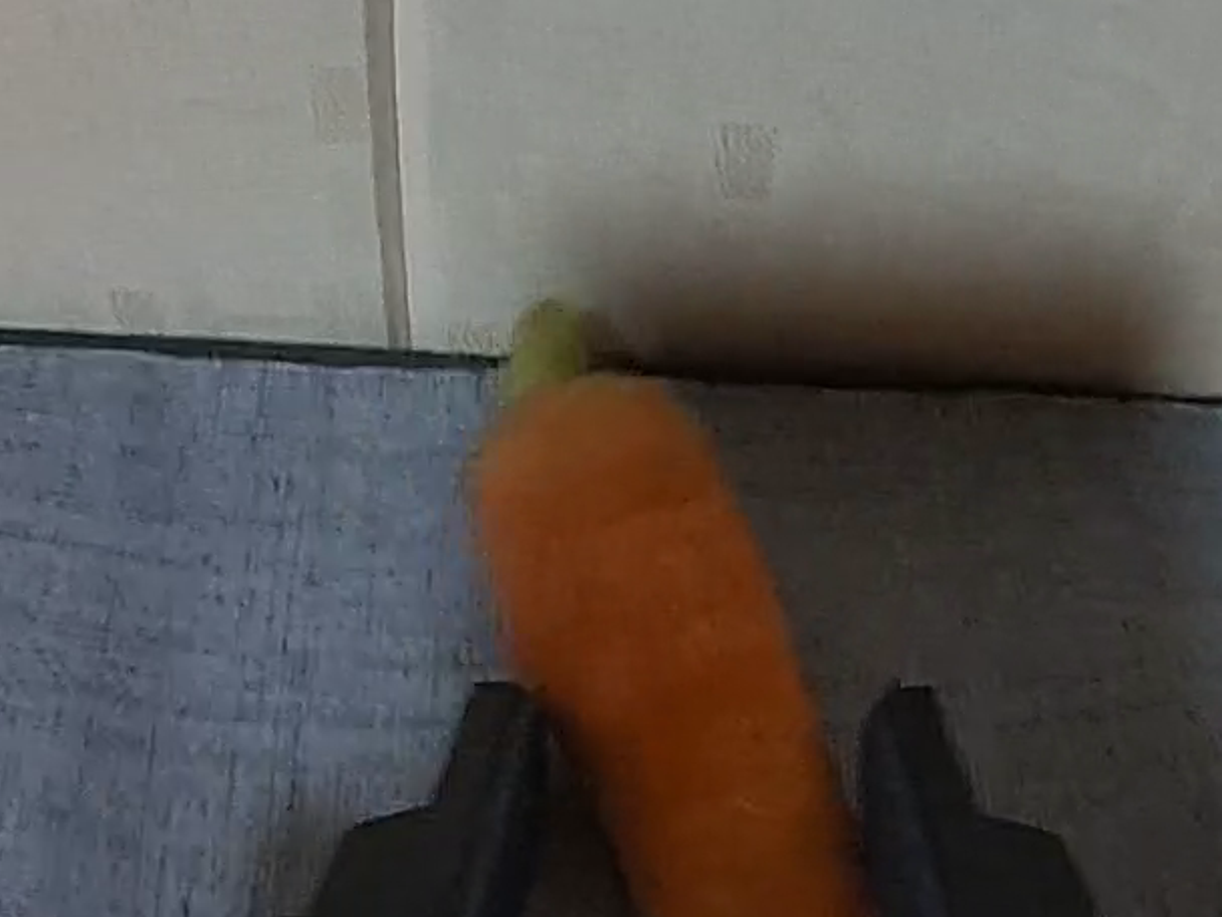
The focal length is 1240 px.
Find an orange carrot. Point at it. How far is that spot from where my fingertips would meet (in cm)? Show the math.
Where the fingertips would meet: pixel (693, 715), depth ≈ 13.1 cm
Orange carrot: pixel (634, 594), depth ≈ 11.7 cm
Forward = object depth - fingertip depth = 11.7 - 13.1 = -1.4 cm
Right of the fingertips ≈ -0.6 cm
Down from the fingertips ≈ -1.6 cm
Distance = sqrt(forward^2 + right^2 + down^2) = sqrt((-1.4)^2 + (-0.6)^2 + (-1.6)^2) = 2.2 cm
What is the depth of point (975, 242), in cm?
15.1
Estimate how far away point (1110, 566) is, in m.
0.16
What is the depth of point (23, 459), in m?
0.14
